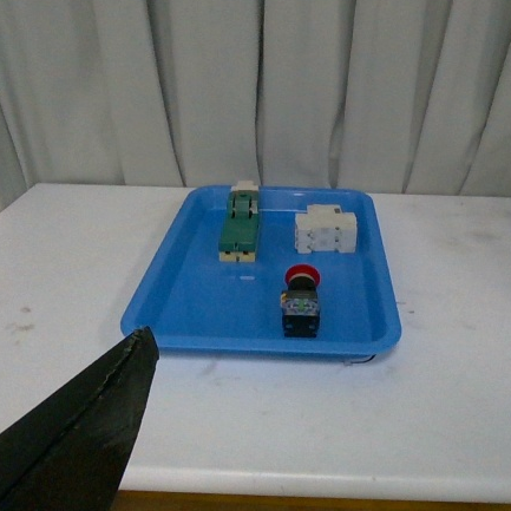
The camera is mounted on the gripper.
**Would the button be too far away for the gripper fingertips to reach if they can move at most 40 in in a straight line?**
No.

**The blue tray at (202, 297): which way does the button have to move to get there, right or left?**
Left.

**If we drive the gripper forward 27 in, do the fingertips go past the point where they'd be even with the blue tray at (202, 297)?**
Yes.

